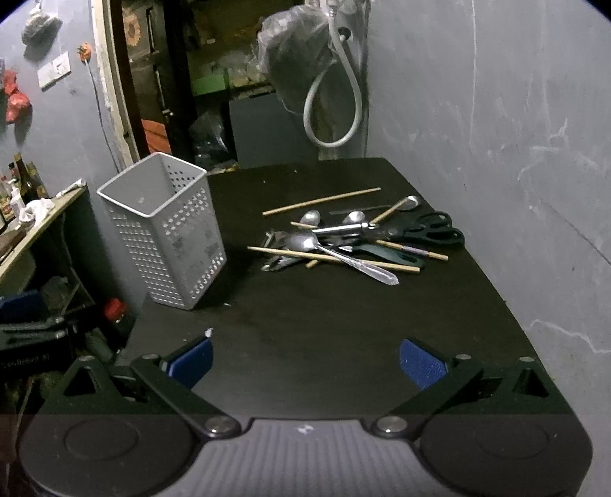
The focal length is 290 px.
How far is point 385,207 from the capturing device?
52.9 cm

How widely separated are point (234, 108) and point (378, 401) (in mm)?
1317

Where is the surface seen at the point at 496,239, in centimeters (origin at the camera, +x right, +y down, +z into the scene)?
(25.4, -1.7, 33.3)

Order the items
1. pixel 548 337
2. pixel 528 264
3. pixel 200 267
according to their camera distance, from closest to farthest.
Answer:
pixel 548 337, pixel 528 264, pixel 200 267

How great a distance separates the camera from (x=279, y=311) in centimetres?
34.7

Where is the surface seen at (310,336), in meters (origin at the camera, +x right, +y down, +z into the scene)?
(0.006, 0.095, 0.312)

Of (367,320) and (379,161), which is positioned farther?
(379,161)

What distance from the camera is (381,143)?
0.774 meters

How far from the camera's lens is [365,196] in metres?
0.574

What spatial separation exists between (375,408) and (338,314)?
123mm

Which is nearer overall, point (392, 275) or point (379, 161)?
point (392, 275)

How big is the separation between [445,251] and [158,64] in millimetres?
1818

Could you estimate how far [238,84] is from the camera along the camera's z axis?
187.9 cm

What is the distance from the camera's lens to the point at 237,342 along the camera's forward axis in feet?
1.027

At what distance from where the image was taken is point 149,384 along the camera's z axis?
6.7 centimetres

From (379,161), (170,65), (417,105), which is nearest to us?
(417,105)

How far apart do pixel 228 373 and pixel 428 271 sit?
287mm

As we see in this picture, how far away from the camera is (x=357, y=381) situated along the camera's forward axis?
26.2cm

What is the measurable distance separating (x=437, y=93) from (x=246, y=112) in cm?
101.1

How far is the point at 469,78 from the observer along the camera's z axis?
0.316 m

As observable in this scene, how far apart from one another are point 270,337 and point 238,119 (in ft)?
3.923

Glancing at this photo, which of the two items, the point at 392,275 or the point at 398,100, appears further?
the point at 398,100

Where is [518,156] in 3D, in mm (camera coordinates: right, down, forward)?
(245, -112, 262)
